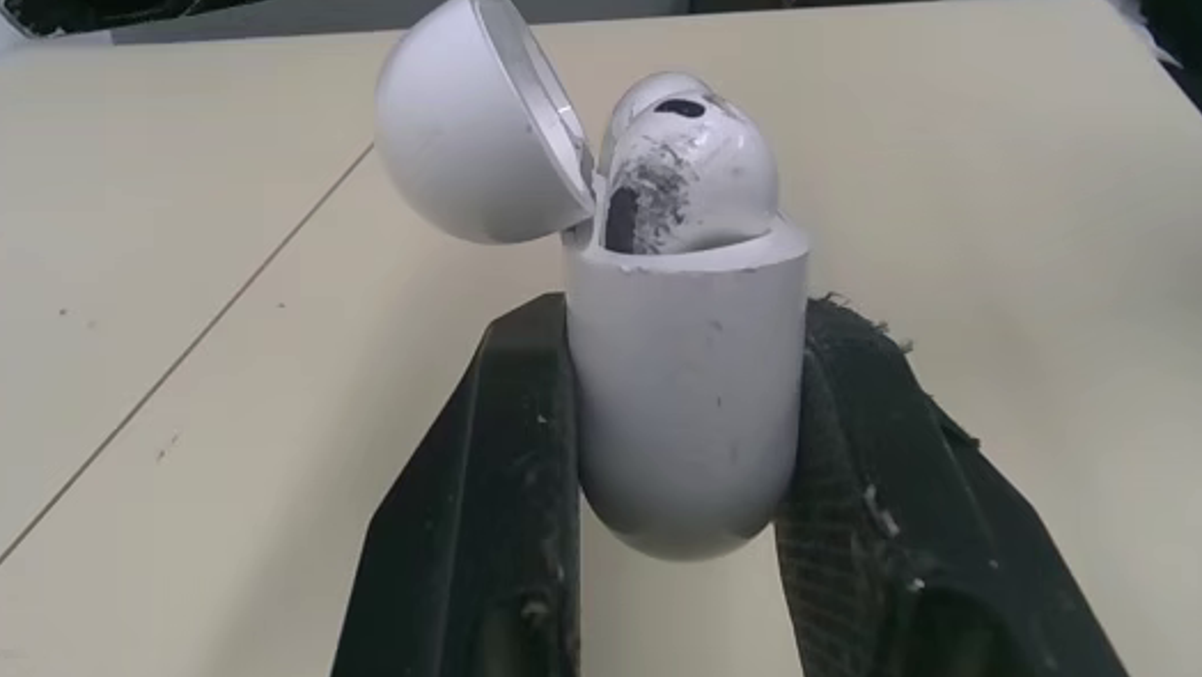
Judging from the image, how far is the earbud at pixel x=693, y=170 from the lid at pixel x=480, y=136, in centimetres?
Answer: roughly 1.7 centimetres
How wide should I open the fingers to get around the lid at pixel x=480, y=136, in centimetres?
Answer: I'd put it at 1.7 centimetres.
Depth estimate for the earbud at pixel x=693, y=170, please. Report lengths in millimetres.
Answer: The camera is 74 millimetres from the earbud at pixel x=693, y=170.
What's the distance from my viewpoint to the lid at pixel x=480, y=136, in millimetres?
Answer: Around 72 millimetres.
